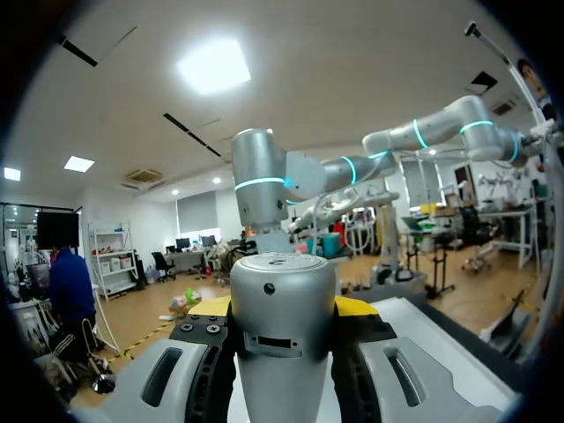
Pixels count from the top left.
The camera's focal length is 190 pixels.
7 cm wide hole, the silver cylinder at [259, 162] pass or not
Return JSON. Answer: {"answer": false}
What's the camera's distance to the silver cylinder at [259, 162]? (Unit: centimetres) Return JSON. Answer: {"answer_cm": 32.9}
